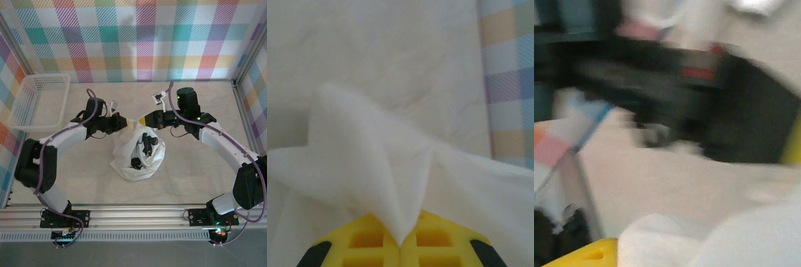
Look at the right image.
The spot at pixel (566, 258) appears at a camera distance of 7 centimetres.
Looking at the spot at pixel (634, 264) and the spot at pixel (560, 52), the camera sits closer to the spot at pixel (634, 264).
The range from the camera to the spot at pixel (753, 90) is 19 centimetres.
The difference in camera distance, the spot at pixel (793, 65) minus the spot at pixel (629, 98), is 20 centimetres.
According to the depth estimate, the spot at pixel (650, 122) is 22 centimetres from the camera.
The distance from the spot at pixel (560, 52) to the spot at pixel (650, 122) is 8 centimetres.
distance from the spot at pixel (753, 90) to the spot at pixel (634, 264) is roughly 14 centimetres
